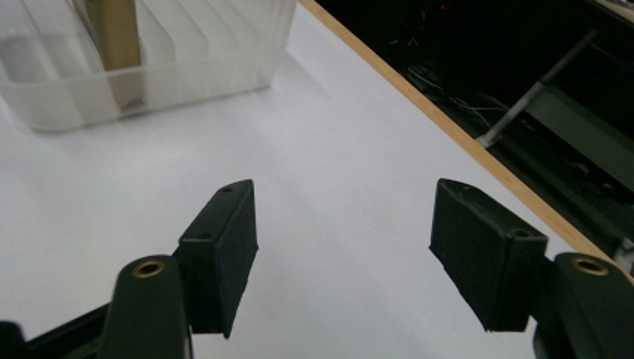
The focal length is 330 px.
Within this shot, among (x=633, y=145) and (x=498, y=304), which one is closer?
(x=498, y=304)

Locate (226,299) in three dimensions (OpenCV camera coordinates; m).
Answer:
(-0.020, 0.027, 0.071)

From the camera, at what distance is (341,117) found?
1.192 feet

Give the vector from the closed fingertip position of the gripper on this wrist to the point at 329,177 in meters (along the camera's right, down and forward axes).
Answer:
(0.004, -0.008, 0.191)

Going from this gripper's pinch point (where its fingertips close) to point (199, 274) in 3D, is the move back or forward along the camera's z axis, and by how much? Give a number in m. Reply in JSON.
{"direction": "back", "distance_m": 0.044}

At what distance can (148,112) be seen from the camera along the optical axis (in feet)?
0.927

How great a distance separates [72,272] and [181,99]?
161 mm

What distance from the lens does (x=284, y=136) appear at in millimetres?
318

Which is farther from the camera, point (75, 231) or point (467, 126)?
point (467, 126)

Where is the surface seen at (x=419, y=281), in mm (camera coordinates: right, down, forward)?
(84, 84, 265)

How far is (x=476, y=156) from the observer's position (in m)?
0.402

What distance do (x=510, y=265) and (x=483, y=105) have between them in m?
1.956

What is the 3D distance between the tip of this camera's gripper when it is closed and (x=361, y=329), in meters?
0.153

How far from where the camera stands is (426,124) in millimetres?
408

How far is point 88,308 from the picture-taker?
7.30 inches

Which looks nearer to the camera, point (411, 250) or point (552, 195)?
point (411, 250)

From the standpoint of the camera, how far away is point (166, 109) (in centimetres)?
29.1

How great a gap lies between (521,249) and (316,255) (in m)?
0.194

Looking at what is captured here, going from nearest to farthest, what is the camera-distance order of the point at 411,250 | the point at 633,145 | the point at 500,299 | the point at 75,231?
the point at 500,299 → the point at 75,231 → the point at 411,250 → the point at 633,145

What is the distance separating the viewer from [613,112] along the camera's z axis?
4.479ft

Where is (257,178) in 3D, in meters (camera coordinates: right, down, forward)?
(-0.050, 0.000, 0.277)

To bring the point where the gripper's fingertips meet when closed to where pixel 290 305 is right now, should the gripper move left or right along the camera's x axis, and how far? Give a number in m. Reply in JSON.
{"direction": "left", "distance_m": 0.026}

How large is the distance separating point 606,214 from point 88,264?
205.2cm

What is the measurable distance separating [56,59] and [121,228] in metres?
0.182

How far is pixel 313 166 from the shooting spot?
0.305 m

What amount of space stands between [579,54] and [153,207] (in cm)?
170.3

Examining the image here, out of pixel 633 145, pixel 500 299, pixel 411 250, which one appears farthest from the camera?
pixel 633 145
